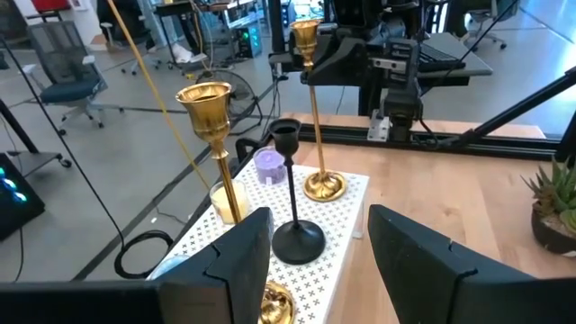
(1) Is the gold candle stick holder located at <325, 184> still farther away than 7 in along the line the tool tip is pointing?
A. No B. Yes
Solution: B
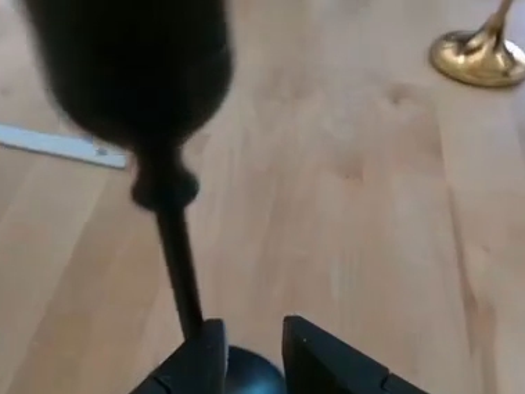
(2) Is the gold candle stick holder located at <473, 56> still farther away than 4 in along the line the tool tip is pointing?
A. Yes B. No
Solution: A
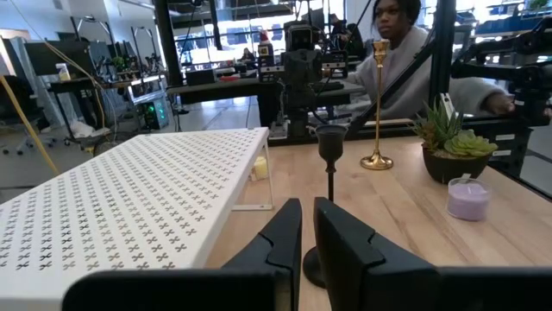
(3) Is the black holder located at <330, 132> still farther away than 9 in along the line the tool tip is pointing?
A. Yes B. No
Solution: B
